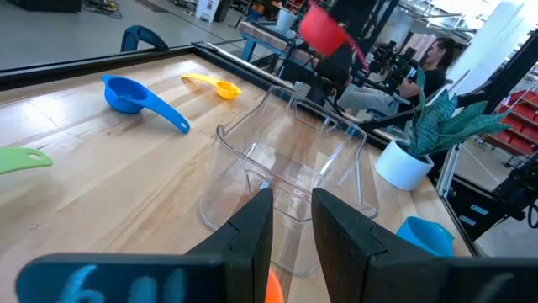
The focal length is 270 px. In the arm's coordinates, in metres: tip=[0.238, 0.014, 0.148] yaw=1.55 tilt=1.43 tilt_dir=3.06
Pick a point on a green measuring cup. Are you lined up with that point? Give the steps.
Green measuring cup: at (19, 158)
Where the gripper would land, going straight down: below the image
Error right in the image ≈ -0.194 m
Error up in the image ≈ 0.117 m
Image right, in the arm's axes = (cos(yaw), sin(yaw)) = (cos(1.55), sin(1.55)) = (0.021, 1.000)
Image up, in the arm's axes = (-sin(yaw), cos(yaw)) = (-1.000, 0.021)
Move = error right * image right + error up * image up = -0.194 * (0.021, 1.000) + 0.117 * (-1.000, 0.021) = (-0.121, -0.192) m
Target = tip + move = (0.238, 0.014) + (-0.121, -0.192) = (0.117, -0.178) m
Length of the move = sqrt((-0.121)^2 + (-0.192)^2) = 0.227 m
Lined up (within 0.02 m)? 0.227 >= 0.02, so no
